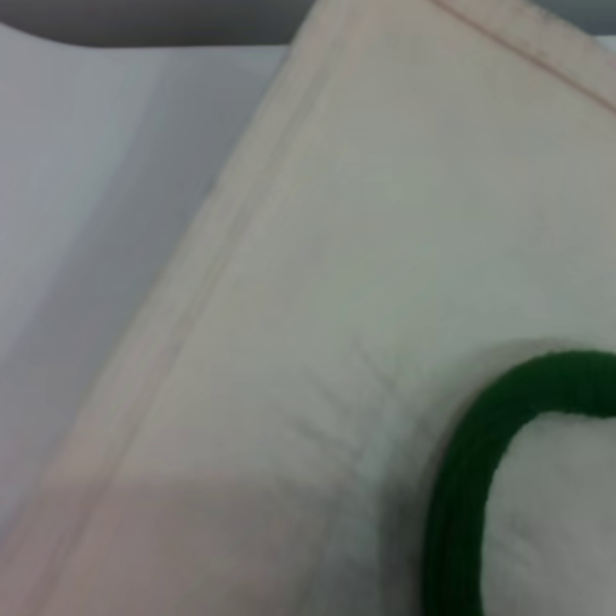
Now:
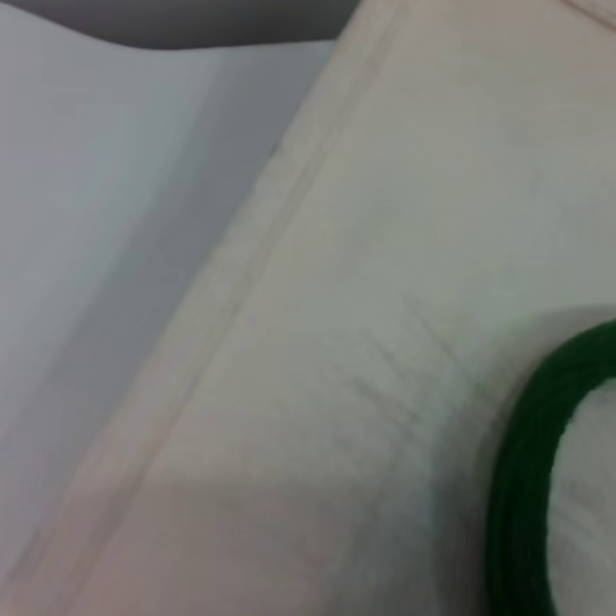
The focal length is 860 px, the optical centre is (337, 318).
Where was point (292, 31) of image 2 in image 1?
[238, 41]
